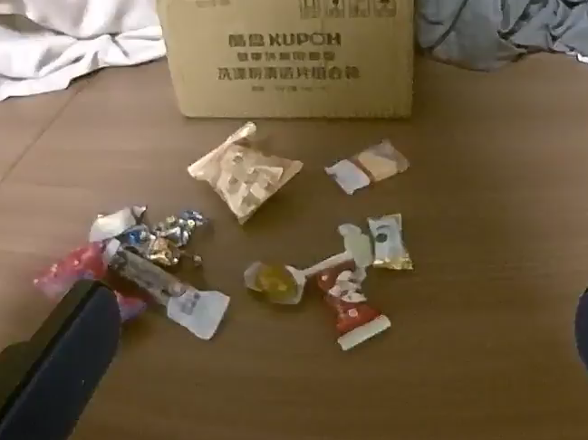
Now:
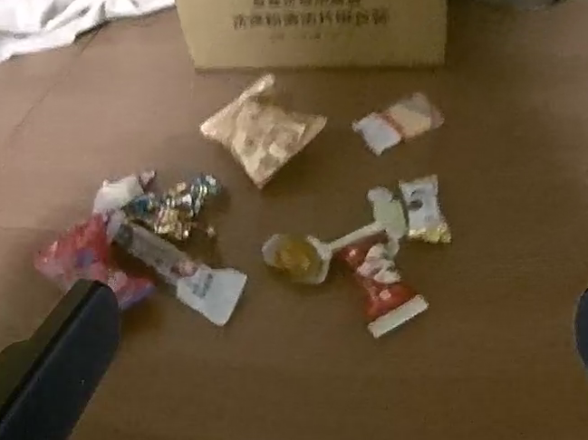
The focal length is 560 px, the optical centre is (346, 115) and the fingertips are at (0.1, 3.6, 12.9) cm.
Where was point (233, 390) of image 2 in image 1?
[216, 394]
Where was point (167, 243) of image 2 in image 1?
[157, 268]
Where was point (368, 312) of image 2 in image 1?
[337, 328]
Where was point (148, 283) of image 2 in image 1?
[140, 302]
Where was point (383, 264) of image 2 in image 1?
[351, 287]
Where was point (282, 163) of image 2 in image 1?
[262, 201]
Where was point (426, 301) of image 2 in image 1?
[389, 320]
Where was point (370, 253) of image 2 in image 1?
[339, 277]
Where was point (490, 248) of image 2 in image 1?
[449, 275]
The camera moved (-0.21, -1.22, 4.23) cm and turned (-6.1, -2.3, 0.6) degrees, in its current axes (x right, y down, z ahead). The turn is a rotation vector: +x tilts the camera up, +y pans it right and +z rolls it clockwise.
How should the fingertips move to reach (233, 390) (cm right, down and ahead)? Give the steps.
Same point in image 1: (216, 394)
Lens distortion: too large to triangulate
Depth by eye: about 25.6 cm
Right of the camera: about -5.8 cm
Down from the camera: about 14.0 cm
From the fingertips = (right, down, depth) - fingertips = (-5.8, 14.0, 25.6) - (0.1, 3.6, 12.9) = (-5.9, 10.4, 12.7) cm
Would the fingertips close on that exact spot? no
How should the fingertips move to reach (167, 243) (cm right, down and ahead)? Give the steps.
Same point in image 1: (157, 268)
Lens distortion: too large to triangulate
Depth by eye: about 32.0 cm
Right of the camera: about -10.9 cm
Down from the camera: about 7.8 cm
From the fingertips = (right, down, depth) - fingertips = (-10.9, 7.8, 32.0) - (0.1, 3.6, 12.9) = (-11.0, 4.2, 19.1) cm
Would the fingertips close on that exact spot? no
